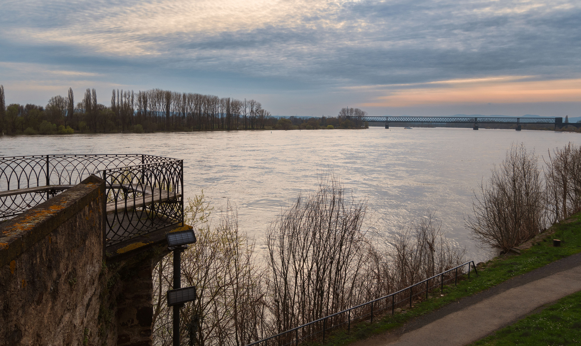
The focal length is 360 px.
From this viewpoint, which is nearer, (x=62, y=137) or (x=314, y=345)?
(x=314, y=345)

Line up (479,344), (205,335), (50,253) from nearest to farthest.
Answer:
(50,253) < (479,344) < (205,335)

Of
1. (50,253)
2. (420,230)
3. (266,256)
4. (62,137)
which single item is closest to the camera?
(50,253)

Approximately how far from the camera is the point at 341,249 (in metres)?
14.8

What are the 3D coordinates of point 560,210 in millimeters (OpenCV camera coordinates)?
(20304, 2804, 27328)

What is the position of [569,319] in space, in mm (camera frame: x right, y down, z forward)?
(7934, 4165, 10359)

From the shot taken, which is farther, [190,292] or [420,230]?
[420,230]

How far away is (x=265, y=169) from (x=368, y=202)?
705 inches

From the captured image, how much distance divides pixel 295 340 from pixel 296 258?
18.1 ft

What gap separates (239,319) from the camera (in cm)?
1450

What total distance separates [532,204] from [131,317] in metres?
24.4

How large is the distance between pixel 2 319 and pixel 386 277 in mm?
14643

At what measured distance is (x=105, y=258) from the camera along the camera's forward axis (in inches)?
236

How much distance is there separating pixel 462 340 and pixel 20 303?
34.1 ft

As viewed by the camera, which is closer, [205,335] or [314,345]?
[314,345]

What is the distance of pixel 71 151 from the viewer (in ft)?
148

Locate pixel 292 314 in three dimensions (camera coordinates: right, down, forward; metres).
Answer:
(0.06, 5.14, 13.25)

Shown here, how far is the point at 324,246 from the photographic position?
1534 centimetres

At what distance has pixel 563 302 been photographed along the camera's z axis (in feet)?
37.8

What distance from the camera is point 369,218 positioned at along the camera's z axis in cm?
2480

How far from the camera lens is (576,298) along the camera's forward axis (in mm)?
11664

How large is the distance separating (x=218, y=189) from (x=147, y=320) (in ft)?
84.1

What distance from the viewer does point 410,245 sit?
20219mm
